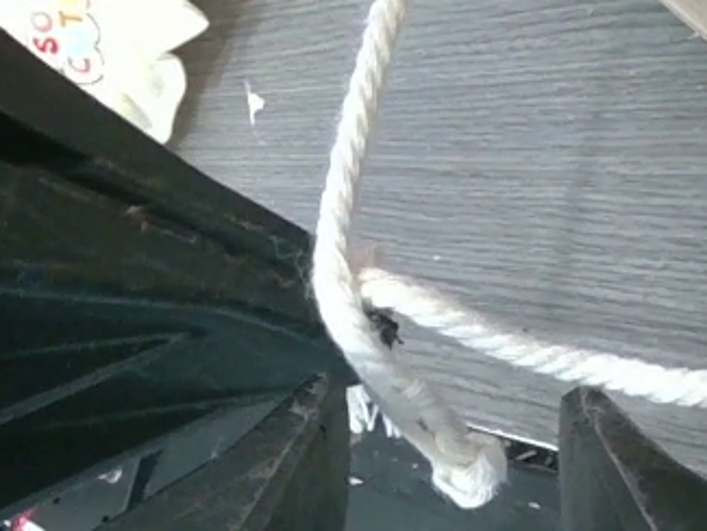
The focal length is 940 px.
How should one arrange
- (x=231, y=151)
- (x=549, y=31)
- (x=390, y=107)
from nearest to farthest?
(x=549, y=31) < (x=390, y=107) < (x=231, y=151)

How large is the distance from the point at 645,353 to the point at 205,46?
10.40 inches

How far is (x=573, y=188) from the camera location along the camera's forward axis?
25.9 cm

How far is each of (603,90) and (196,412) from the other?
0.527 ft

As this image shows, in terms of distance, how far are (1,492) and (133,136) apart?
0.186ft

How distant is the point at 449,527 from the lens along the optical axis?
25.9cm

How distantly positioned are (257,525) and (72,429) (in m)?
0.067

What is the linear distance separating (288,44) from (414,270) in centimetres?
12.9

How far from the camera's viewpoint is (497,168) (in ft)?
0.924

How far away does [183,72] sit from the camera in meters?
0.430

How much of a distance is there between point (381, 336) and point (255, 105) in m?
0.252

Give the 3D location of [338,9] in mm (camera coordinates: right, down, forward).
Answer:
(-4, -96, 361)

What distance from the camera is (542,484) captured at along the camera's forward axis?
0.240m

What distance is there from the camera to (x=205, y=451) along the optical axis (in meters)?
0.347

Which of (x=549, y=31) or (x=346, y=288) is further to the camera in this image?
(x=549, y=31)

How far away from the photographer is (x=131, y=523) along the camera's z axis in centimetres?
9.5

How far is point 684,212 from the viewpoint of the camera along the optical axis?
0.231 metres

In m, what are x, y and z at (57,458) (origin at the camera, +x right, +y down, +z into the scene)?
(-0.044, 0.029, 0.147)

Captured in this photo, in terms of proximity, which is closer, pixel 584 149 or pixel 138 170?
pixel 138 170

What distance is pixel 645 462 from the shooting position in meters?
0.105

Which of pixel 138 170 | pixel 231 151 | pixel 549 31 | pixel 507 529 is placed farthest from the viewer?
pixel 231 151

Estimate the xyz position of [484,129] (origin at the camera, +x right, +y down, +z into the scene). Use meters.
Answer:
(0.041, -0.042, 0.290)

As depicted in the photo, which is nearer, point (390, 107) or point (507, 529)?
point (507, 529)
